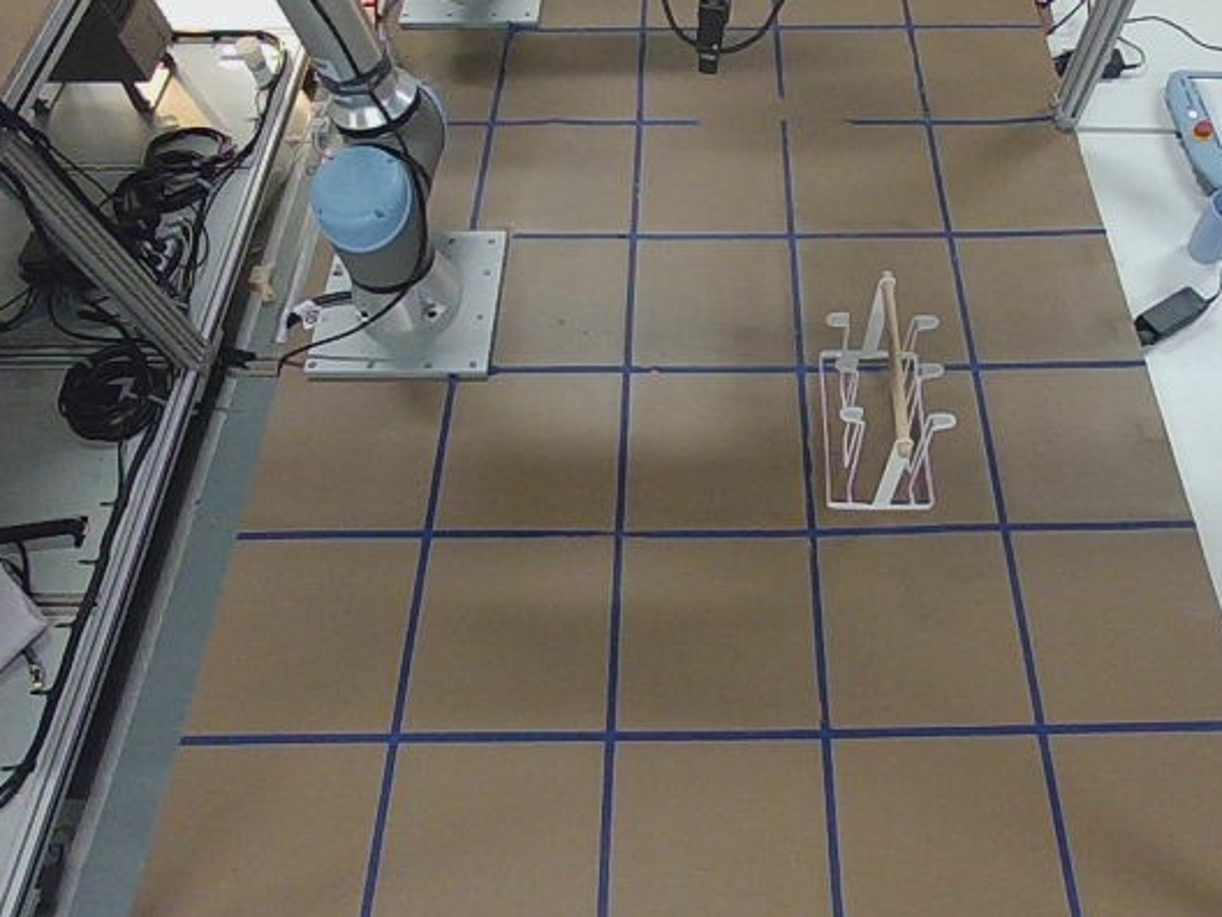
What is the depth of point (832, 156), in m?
1.38
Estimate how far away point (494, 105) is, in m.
1.44
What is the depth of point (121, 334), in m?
1.92
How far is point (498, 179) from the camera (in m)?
1.35
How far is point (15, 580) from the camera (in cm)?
167.2
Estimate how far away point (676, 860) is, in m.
0.89
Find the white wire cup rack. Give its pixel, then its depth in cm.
(875, 427), 112.6 cm
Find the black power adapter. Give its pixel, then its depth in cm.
(1186, 302), 130.1 cm
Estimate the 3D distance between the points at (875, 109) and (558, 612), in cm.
97.3
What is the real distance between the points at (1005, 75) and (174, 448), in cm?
187.0
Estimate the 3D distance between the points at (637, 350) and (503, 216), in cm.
32.5
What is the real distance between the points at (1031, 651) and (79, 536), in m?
1.85
